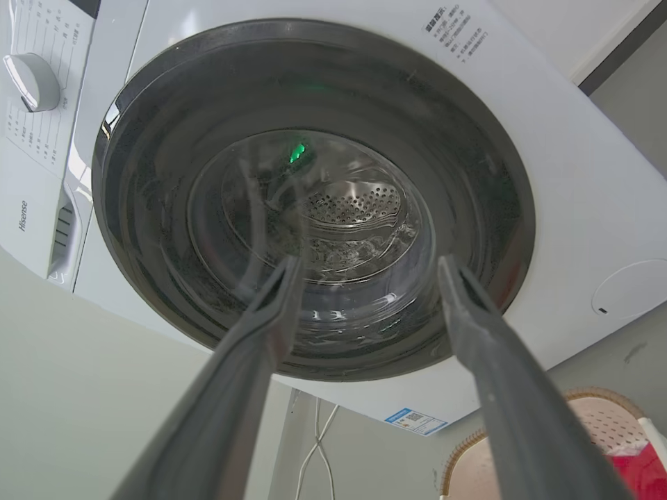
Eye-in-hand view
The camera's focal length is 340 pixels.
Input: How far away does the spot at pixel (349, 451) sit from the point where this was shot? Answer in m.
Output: 1.074 m
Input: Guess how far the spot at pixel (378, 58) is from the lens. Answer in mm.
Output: 272 mm
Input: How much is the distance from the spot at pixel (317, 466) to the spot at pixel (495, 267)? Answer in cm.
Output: 111.9 cm
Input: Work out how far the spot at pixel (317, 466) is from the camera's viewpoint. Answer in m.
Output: 1.206 m
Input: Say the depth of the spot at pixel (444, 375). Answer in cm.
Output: 60.3 cm
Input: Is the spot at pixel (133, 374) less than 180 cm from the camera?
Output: yes
